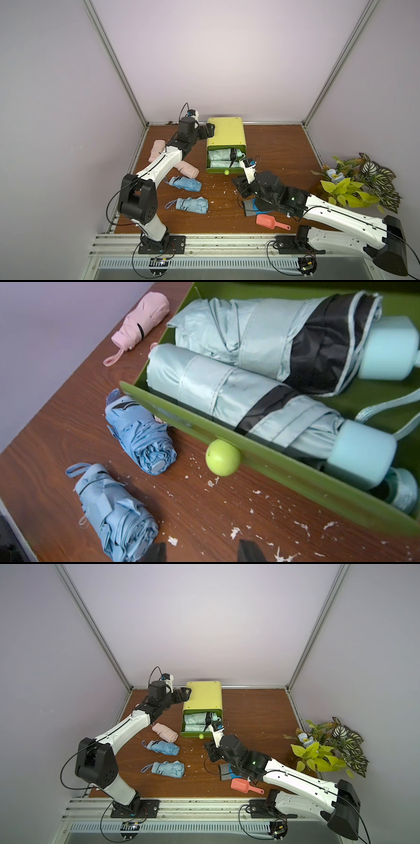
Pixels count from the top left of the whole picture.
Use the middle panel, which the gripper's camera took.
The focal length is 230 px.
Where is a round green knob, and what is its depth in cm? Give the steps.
Position in the image: (222, 456)
Opposite edges: (207, 450), (238, 468)
Size in pixels = sqrt((238 - 207)**2 + (468 - 450)**2) = 36 px
Actual size ~ 2.4 cm
Distance from the camera = focal length * actual size / size in pixels = 230 * 2.4 / 36 = 15.3 cm
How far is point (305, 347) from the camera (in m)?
0.143
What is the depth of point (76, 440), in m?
0.470
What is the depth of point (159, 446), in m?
0.332
